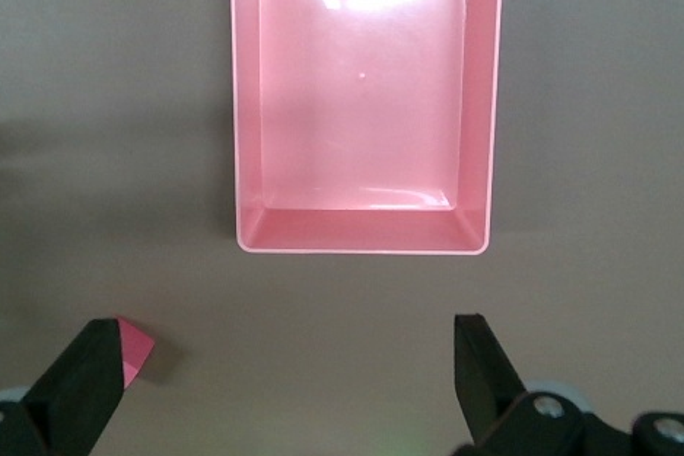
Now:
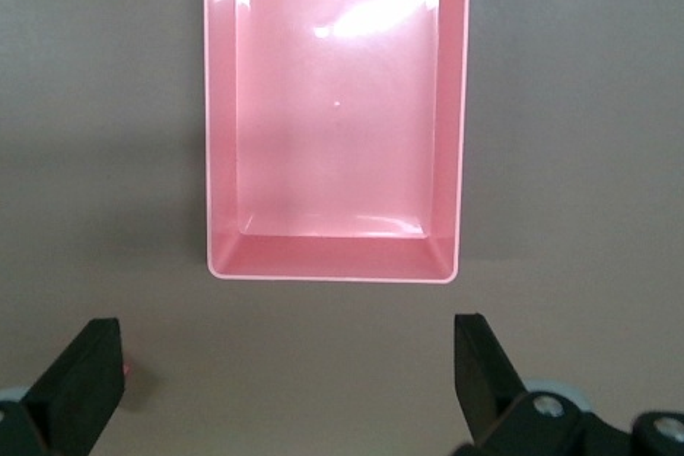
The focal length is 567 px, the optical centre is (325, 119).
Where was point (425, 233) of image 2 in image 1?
[452, 206]
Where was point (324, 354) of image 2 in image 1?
[350, 327]
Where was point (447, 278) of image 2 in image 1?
[477, 250]
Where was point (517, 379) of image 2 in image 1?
on the gripper
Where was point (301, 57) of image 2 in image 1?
[326, 28]
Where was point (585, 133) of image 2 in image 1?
[615, 103]
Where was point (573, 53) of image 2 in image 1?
[604, 21]
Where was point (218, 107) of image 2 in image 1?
[244, 79]
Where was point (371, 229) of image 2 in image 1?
[397, 202]
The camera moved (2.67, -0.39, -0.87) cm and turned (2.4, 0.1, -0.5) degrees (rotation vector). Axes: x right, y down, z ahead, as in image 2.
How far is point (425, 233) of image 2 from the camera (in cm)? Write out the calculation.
Match in image 1: (452, 206)
Lens distortion: small
Without the rotation = (452, 206) rotated by (-2.4, -0.1, 0.5) degrees = (451, 232)
Parallax in x = 451 - 425 = 26 px
Pixels from centre = 451 - 325 = 126 px
Depth = (focal length × move right - pixels from centre × move ahead) / parallax = (567 × 2.67 - 126 × (-0.87)) / 26 = (1513.89 - (-109.62)) / 26 = 1623.51 / 26 = 62.4 cm
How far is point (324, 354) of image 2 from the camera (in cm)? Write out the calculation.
Match in image 1: (350, 327)
Lens distortion: small
Without the rotation = (350, 327) rotated by (-2.4, -0.1, 0.5) degrees = (347, 355)
Parallax in x = 347 - 324 = 23 px
Pixels from centre = 347 - 325 = 22 px
Depth = (focal length × move right - pixels from centre × move ahead) / parallax = (567 × 2.67 - 22 × (-0.87)) / 23 = (1513.89 - (-19.14)) / 23 = 1533.03 / 23 = 66.7 cm
